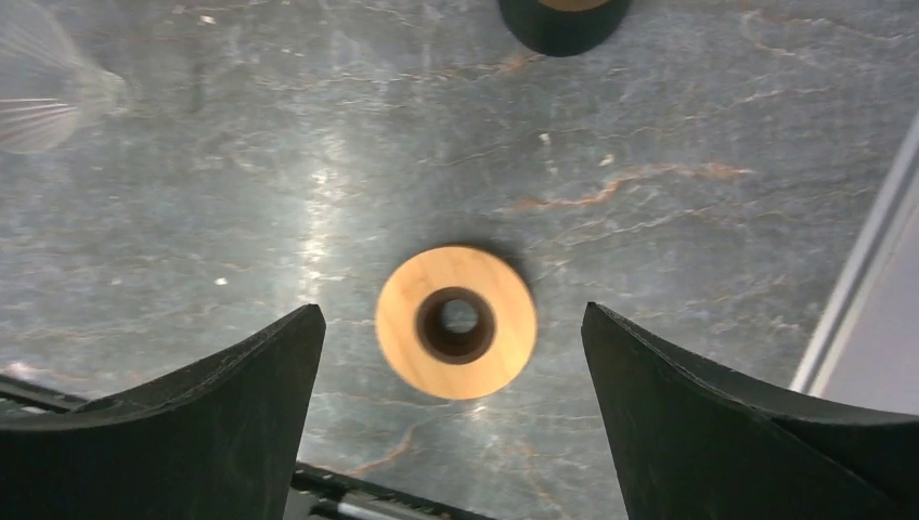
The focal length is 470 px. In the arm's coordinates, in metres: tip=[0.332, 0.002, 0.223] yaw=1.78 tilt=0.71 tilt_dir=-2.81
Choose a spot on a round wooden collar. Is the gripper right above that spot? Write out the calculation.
Round wooden collar: pixel (457, 365)
Where the gripper would land: (483, 234)
Error right in the picture ≈ -0.019 m
Error up in the picture ≈ -0.097 m
Picture right, in the arm's axes = (cos(yaw), sin(yaw)) = (cos(1.78), sin(1.78)) = (-0.208, 0.978)
Picture up, in the arm's axes = (-sin(yaw), cos(yaw)) = (-0.978, -0.208)
Move = error right * picture right + error up * picture up = -0.019 * (-0.208, 0.978) + (-0.097) * (-0.978, -0.208) = (0.099, 0.002) m
Goal = tip + move = (0.332, 0.002) + (0.099, 0.002) = (0.431, 0.004) m
Distance to move = sqrt(0.099^2 + 0.002^2) = 0.099 m
Lined up (within 0.02 m)? 0.099 >= 0.02, so no
